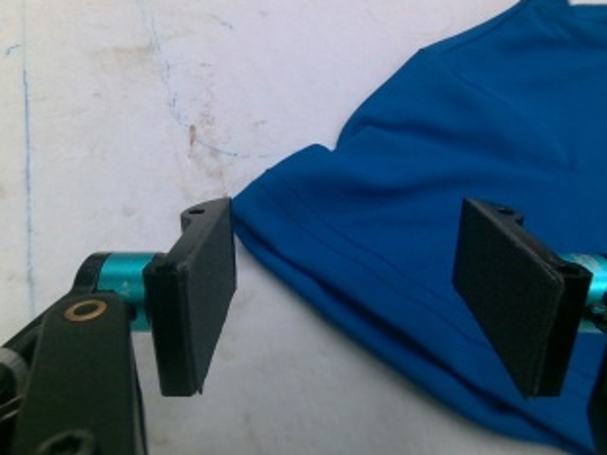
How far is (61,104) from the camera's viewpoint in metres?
0.17

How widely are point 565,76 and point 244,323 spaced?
195mm

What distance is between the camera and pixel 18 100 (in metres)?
0.17

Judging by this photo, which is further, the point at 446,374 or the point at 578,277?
the point at 446,374

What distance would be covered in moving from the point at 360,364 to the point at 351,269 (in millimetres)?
29

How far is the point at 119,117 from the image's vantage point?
0.542 feet

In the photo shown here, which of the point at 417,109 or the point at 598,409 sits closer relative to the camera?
the point at 598,409

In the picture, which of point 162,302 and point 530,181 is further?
point 530,181

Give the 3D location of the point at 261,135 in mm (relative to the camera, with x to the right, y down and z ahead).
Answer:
(-16, -36, 166)

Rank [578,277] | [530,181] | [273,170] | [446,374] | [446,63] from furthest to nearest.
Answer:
1. [446,63]
2. [530,181]
3. [273,170]
4. [446,374]
5. [578,277]

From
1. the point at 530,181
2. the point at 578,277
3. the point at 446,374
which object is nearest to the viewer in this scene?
the point at 578,277

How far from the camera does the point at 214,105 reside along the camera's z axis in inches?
6.85

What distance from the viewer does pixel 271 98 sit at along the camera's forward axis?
18.0 cm

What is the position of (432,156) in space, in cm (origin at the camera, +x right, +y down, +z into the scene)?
(4.9, -2.7, 16.0)

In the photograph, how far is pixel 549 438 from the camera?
4.28 inches

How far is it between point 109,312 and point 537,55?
23.1 cm

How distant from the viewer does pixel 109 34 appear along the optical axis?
19.7cm

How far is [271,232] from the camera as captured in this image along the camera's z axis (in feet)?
0.43

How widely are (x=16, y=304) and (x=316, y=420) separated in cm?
8.9

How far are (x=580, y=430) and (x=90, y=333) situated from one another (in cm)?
12.0

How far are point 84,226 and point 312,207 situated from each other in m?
0.07

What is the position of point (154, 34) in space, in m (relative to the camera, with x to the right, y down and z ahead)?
(-0.070, -0.092, 0.200)

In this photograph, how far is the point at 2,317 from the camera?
0.12m
